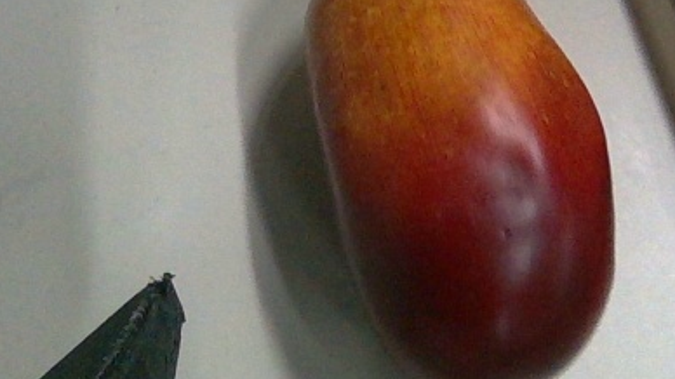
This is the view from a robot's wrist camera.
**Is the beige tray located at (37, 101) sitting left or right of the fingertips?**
Going by the photo, left.

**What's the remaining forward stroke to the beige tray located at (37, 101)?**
About 94 mm along the axis.

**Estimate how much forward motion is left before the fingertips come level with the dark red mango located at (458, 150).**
About 33 mm along the axis.

